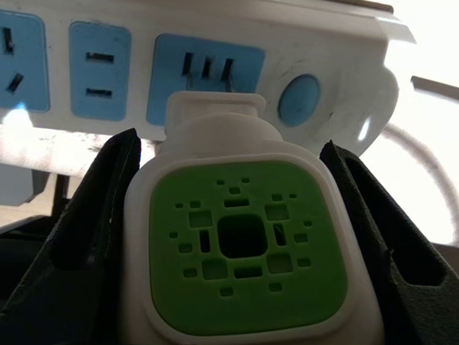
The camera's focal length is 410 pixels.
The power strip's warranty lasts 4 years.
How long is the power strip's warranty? The power strip's warranty lasts 4 years.
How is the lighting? Uneven, with bright glare and dark shadows.
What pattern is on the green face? It has a pattern of small squares and rectangles arranged around a larger dark rounded square in the centre.
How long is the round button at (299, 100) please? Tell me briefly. Roughly 1.9 centimetres at its longest.
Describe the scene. A white device with a green face is in the foreground between two dark gripper fingers. Behind it is a white power strip with blue socket panels and a round blue button. The right side of the background is brightly lit.
